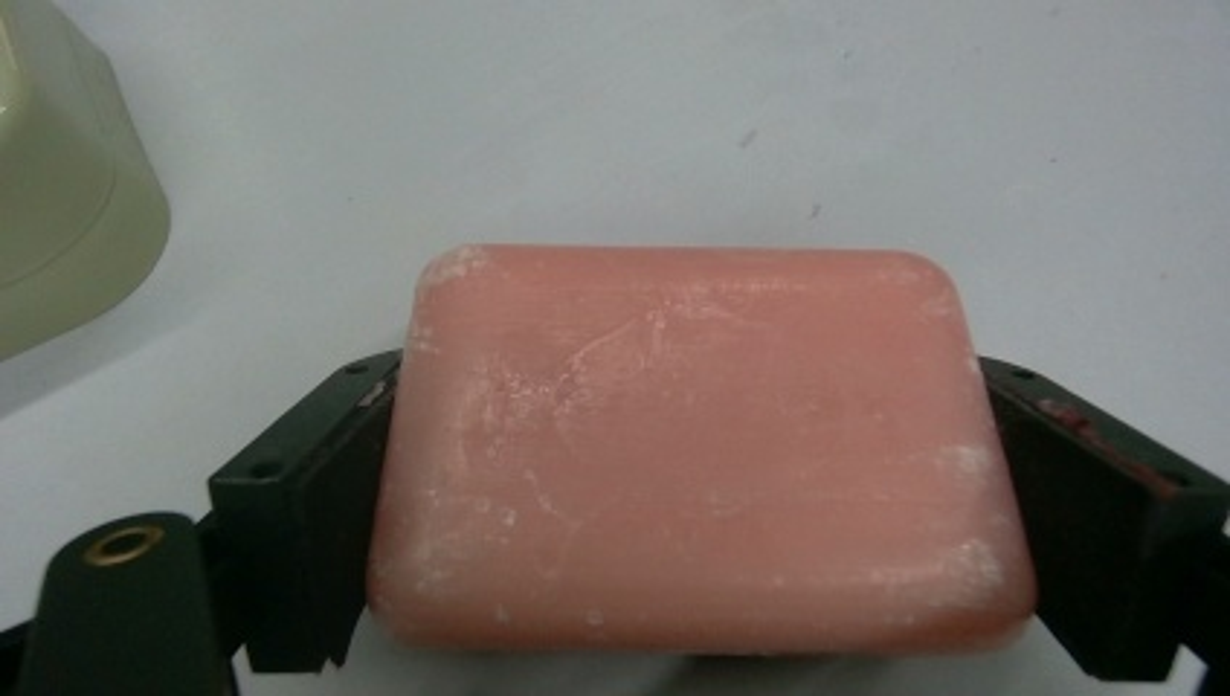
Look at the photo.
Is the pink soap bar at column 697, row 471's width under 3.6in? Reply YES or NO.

YES

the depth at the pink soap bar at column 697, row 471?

2.5in

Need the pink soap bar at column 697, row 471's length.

2.6in

